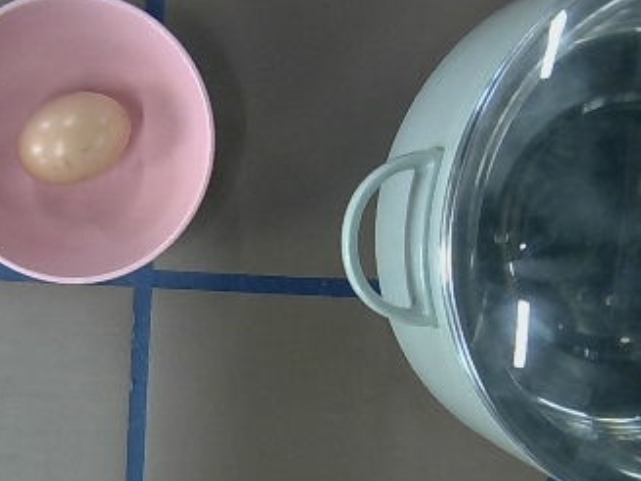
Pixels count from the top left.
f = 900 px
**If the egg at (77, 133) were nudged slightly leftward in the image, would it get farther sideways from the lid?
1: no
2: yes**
2

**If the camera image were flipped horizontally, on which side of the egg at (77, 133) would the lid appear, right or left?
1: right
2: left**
2

